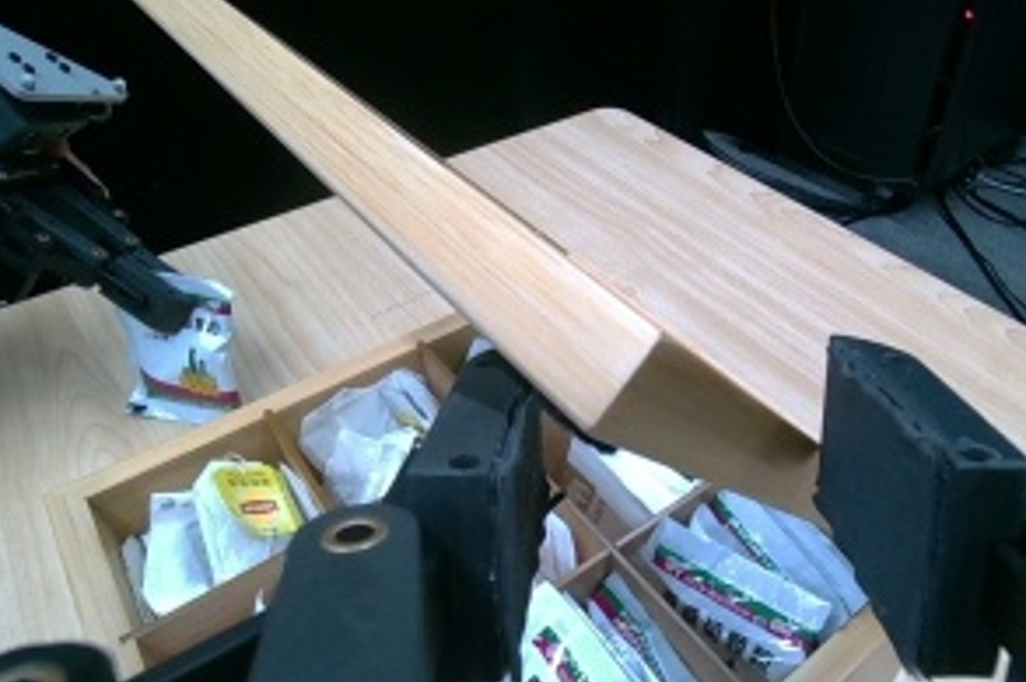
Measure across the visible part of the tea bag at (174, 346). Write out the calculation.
Real size ~ 5.3 cm
Endpoints: (130, 349), (227, 343)
Size in the image = sqrt((227 - 130)**2 + (349 - 343)**2) = 97 px
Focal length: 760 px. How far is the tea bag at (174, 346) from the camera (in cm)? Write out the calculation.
Depth = focal length * real size / size in the image = 760 * 5.3 / 97 = 41.5 cm
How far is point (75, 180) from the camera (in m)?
0.39
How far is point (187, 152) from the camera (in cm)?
99.0
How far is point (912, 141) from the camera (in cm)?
165.1
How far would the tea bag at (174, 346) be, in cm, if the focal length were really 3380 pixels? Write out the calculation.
Depth = focal length * real size / size in the image = 3380 * 5.3 / 97 = 184.7 cm
